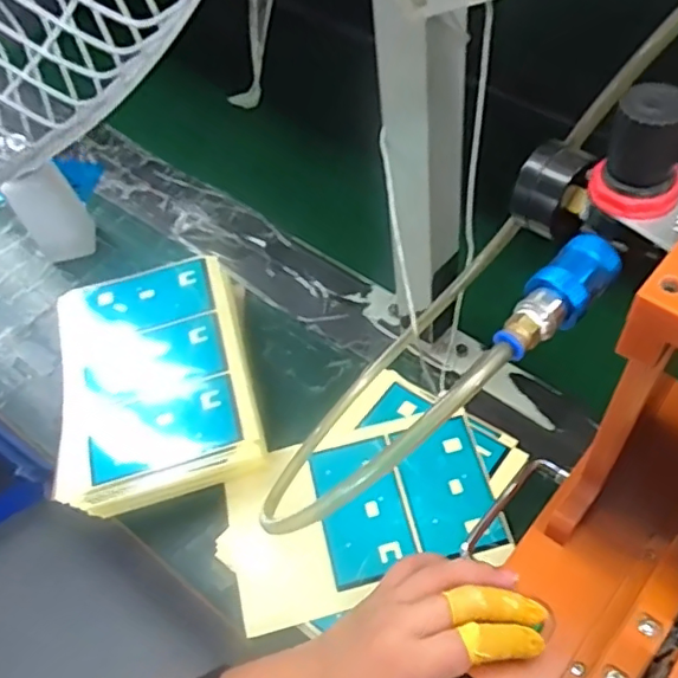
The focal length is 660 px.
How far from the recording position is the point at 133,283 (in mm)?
681

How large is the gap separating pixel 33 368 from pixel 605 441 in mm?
582

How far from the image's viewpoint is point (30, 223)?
2.617 ft

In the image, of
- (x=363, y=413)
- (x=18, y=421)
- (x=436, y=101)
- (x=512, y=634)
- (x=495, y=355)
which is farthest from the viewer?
(x=18, y=421)

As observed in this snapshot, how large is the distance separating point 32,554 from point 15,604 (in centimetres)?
14.3

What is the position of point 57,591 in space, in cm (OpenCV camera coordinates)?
(-61.6, 56.5, 145.7)

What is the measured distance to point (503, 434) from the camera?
0.57 metres

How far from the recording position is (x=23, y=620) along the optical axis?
57.66 inches

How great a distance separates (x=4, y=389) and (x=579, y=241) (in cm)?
60.7

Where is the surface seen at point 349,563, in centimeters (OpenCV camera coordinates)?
(1.0, 18.6, 52.1)

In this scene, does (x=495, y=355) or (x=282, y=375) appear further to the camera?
(x=282, y=375)

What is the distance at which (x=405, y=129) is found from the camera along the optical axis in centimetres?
47.2

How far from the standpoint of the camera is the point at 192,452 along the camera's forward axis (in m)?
0.56

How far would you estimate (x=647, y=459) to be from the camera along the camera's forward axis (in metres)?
0.42

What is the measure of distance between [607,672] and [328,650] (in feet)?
0.52

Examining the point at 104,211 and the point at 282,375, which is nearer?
the point at 282,375

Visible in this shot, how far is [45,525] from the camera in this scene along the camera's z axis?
4.518 feet

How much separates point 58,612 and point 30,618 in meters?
0.06

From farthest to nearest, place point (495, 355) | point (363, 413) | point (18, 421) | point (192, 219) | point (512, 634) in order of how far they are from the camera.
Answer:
point (192, 219) > point (18, 421) > point (363, 413) > point (512, 634) > point (495, 355)

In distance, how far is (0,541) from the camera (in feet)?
4.50

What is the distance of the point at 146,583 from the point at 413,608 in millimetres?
1309

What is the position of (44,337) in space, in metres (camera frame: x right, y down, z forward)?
(-0.311, 0.006, 0.747)

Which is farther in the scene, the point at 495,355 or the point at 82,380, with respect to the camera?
the point at 82,380
